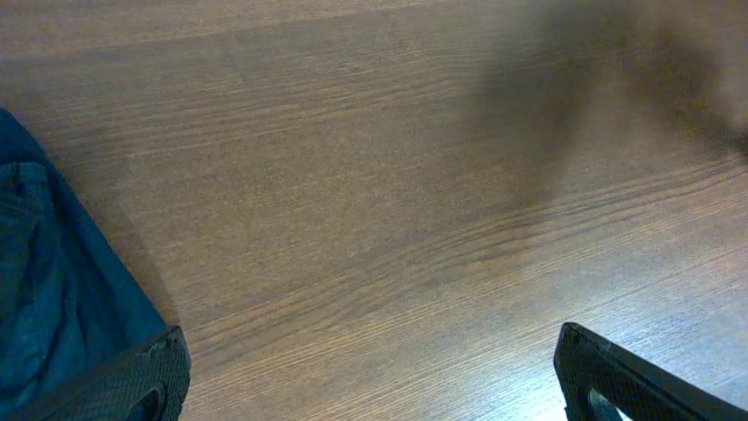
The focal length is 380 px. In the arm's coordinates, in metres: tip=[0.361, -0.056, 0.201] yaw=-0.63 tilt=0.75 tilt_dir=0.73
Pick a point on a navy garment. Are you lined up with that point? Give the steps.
Navy garment: at (78, 313)
Where the gripper would land if it went straight down: (322, 325)
Offset right in the picture ≈ -0.156 m
Offset up in the picture ≈ 0.007 m
Picture right, in the arm's axes = (cos(yaw), sin(yaw)) = (cos(-0.63), sin(-0.63)) = (0.808, -0.589)
Picture up, in the arm's axes = (-sin(yaw), cos(yaw)) = (0.589, 0.808)
Move = offset right · picture right + offset up · picture up = -0.156 · (0.808, -0.589) + 0.007 · (0.589, 0.808) = (-0.122, 0.098) m
Target = tip + move = (0.361, -0.056) + (-0.122, 0.098) = (0.239, 0.042) m
Distance to move = √((-0.122)² + 0.098²) = 0.156 m
Lined up (within 0.02 m)? 0.156 ≥ 0.02, so no
